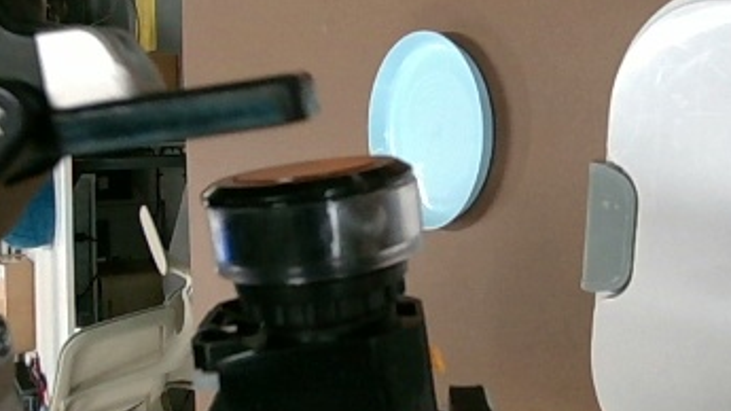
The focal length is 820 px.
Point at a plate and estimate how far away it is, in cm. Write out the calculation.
Pixel: (429, 98)
Endpoints: (431, 32), (431, 227)
Apparent size = 227 - 32 = 195 px
True size ≈ 17.8 cm
Depth = focal length · true size / apparent size = 820 · 17.8 / 195 = 74.9 cm
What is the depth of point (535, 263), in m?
0.662
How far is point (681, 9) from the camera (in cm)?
36.5
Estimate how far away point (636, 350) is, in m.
0.386
